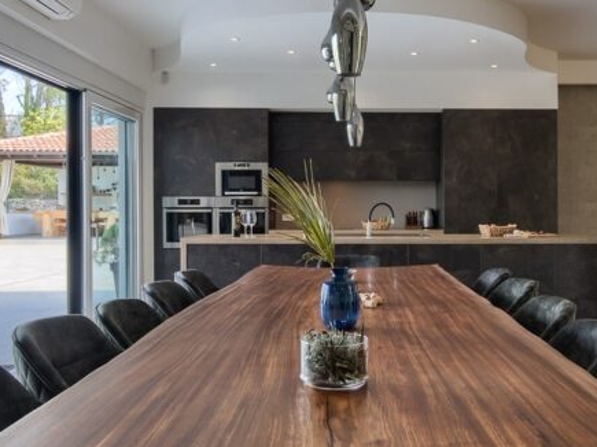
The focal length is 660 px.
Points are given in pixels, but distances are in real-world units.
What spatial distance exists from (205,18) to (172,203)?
8.04 feet

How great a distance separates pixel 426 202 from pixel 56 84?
4.36 metres

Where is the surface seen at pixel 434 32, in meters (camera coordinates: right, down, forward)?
(1.15, -1.62, 5.48)

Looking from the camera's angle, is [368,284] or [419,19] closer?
[368,284]

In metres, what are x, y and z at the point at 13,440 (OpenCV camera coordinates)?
(-0.46, 0.35, 1.09)

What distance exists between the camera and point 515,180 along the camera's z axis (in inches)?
280

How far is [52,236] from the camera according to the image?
5.38m

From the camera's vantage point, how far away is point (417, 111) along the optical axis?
7310 millimetres

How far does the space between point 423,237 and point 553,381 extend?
4348 mm

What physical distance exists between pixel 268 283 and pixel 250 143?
4.02m

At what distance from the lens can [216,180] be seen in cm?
727

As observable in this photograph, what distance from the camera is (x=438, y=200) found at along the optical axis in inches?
301

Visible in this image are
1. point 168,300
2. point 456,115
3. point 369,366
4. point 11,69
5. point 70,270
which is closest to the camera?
point 369,366

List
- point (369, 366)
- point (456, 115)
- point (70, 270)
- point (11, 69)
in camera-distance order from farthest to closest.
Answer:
point (456, 115), point (70, 270), point (11, 69), point (369, 366)

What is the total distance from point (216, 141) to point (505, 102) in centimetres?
323

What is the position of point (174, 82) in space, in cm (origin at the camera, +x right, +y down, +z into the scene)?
(-135, -155, 733)

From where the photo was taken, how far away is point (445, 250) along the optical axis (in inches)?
219

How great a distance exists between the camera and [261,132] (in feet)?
23.8

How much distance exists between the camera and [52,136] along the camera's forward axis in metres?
5.38

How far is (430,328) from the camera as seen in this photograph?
2047 millimetres

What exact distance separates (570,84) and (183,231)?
485 cm

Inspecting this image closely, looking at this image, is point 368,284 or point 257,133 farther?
point 257,133

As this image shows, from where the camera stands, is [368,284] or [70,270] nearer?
[368,284]
